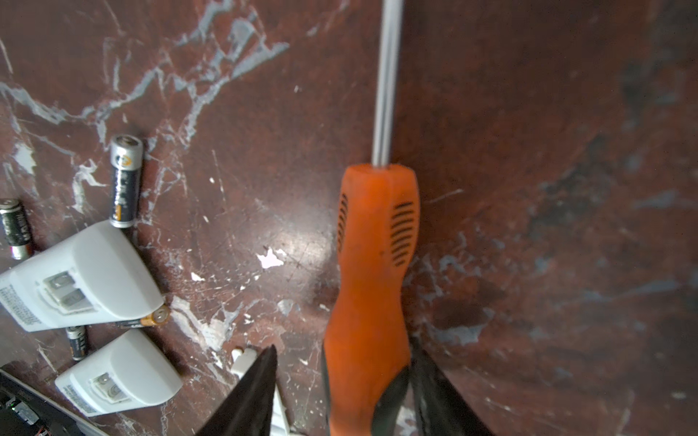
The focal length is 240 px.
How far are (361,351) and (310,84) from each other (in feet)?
0.24

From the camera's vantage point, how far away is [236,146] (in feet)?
0.29

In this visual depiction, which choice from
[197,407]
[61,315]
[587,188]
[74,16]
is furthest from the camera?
[197,407]

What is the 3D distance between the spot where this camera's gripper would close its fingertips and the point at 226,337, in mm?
76

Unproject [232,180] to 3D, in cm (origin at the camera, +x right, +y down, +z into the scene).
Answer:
(-4.1, -1.4, 9.5)

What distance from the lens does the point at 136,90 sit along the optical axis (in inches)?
3.69

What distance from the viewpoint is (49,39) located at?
0.10m

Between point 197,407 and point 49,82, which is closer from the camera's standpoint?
point 49,82

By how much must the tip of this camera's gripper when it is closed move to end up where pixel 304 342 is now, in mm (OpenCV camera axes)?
(-16, 4, 23)

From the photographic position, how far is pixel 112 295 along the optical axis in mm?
119

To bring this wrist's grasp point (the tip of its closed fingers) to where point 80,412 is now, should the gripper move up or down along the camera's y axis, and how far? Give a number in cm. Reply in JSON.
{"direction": "down", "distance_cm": 18.4}

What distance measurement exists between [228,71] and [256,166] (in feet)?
0.10

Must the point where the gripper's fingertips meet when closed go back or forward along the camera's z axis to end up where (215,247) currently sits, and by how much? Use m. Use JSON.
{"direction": "forward", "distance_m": 0.018}

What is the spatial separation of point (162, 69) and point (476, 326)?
13.8cm

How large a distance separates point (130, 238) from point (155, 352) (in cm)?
7.6

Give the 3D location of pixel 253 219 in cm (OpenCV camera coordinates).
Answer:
(-3.5, 0.0, 9.9)

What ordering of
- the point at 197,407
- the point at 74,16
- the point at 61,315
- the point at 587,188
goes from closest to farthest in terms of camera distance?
the point at 587,188
the point at 74,16
the point at 61,315
the point at 197,407

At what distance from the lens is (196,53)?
8.0cm

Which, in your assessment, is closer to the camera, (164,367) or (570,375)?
(570,375)

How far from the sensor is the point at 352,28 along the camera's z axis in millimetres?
64

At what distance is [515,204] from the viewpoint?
6.6 cm

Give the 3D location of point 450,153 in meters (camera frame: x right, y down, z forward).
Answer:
(0.030, -0.017, 0.067)

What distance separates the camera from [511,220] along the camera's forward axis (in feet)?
0.22

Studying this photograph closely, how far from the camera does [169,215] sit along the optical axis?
11.5 centimetres

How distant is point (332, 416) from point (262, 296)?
2.17 inches

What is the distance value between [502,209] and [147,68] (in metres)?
0.13
